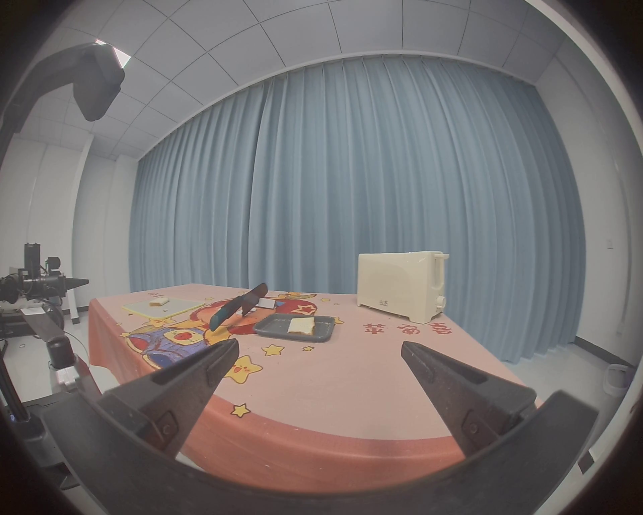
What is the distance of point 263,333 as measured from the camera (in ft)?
1.04

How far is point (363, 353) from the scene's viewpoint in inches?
10.03

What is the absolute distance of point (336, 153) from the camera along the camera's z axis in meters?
1.21

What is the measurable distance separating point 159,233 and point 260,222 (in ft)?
5.67

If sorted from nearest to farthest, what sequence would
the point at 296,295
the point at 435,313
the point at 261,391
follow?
the point at 261,391
the point at 435,313
the point at 296,295

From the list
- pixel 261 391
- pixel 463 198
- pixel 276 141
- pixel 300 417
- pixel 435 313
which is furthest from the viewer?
pixel 276 141

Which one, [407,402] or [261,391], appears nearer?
[407,402]

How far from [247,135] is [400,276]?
5.928 feet

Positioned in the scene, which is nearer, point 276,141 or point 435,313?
point 435,313

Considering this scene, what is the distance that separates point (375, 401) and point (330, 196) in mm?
1206

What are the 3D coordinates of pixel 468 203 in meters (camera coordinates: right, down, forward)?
(1.016, -0.366, 0.944)

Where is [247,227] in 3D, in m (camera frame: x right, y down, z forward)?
(-0.599, -0.246, 1.378)

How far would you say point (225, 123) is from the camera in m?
1.51

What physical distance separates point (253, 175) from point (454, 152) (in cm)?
158.8

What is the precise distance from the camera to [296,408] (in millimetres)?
145

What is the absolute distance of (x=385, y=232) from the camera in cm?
109.2

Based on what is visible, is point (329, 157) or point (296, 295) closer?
point (296, 295)

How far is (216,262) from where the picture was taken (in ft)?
4.92

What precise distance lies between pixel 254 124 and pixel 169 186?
4.791 ft

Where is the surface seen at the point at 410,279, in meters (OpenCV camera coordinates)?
(0.205, 0.050, 0.369)

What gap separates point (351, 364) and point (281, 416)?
0.12 metres

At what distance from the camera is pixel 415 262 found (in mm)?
363

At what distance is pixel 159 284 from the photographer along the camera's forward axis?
180.9cm
